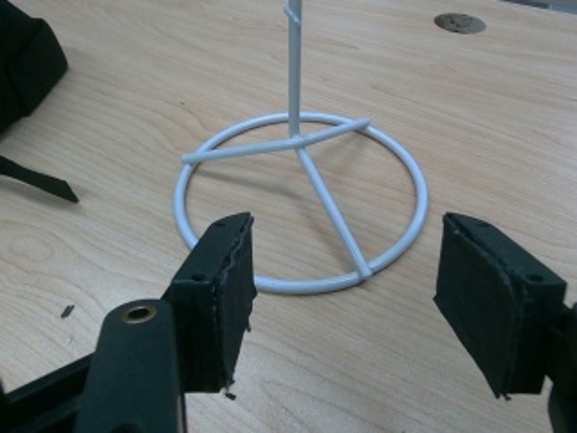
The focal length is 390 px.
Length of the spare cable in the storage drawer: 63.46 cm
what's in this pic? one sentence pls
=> A wrist or hand-held camera view of two dark gripper fingers in front of a pale wire stand with a round base on a light wood-grain surface.
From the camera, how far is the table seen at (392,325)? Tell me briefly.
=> 161 mm from the camera.
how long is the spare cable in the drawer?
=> 63.46 cm
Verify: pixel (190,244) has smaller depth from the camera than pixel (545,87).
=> yep
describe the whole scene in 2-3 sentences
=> A pale wire stand with a ring base, three spokes and an upright rod sits on a light wood-grain tabletop. Two dark, blocky gripper fingers come in from the lower left and right. There's a black object and a strap-like piece at the left edge, and a round grey disc on the surface near the top right.
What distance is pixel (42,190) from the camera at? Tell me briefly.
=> It's 224 mm away.
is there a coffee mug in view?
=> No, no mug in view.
